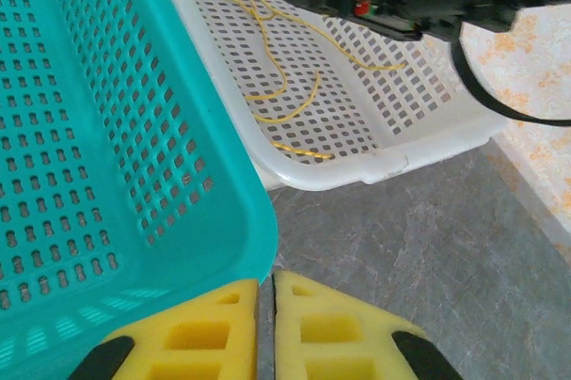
- The teal perforated plastic basket seen at 82,117 is on the left or the right of the end effector?
- left
- Along the approach axis only, how far from the fingertips to the teal perforated plastic basket seen at 82,117? (Unit: centimetres)
- roughly 16.8 cm
